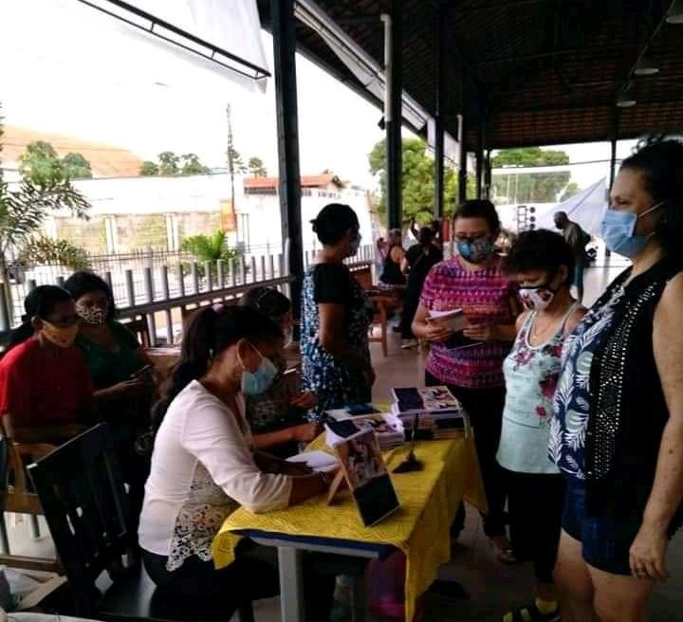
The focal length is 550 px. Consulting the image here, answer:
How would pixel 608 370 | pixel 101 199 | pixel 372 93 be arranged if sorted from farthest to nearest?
pixel 101 199
pixel 372 93
pixel 608 370

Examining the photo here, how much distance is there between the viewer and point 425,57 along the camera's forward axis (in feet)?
33.7

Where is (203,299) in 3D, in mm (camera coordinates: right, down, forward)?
(-960, -82, 3824)

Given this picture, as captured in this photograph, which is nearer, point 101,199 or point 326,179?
point 101,199

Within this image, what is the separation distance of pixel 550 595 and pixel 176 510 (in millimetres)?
1273

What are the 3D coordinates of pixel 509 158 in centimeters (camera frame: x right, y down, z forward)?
(980, -886, 3200)

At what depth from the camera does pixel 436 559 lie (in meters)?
1.36

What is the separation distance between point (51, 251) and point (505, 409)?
5.98m

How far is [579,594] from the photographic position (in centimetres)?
139

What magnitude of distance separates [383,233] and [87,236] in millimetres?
10572

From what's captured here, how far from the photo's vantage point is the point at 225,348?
149 centimetres

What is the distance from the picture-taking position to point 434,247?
5.84 metres

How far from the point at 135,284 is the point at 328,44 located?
466cm

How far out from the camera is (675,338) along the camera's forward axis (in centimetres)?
106

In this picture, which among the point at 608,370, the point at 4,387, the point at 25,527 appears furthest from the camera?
the point at 25,527

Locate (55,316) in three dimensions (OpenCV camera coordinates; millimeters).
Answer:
(-1124, 20, 2160)

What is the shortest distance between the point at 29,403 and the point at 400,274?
514 centimetres

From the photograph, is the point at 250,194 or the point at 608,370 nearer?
the point at 608,370

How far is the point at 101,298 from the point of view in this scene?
2.57m

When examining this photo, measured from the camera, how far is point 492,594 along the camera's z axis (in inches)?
81.1

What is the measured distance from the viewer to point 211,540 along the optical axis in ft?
4.79

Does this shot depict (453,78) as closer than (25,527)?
No

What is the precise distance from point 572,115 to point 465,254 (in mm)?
16449
